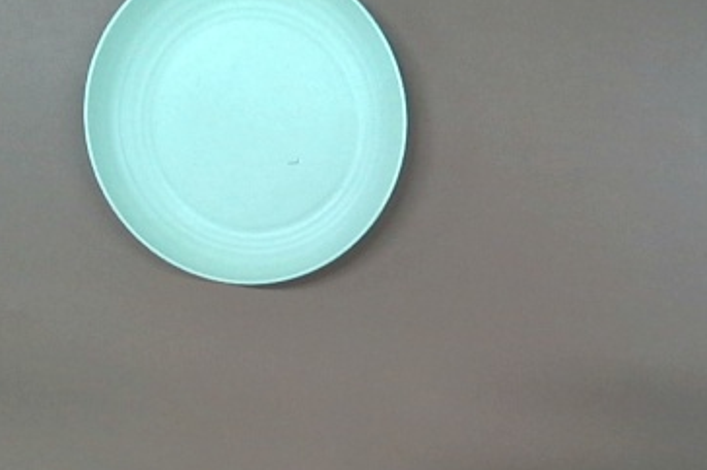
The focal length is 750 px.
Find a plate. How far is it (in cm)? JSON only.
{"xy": [243, 111], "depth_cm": 54.4}
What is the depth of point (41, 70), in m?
0.55
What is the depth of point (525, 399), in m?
0.58
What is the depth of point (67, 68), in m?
0.55
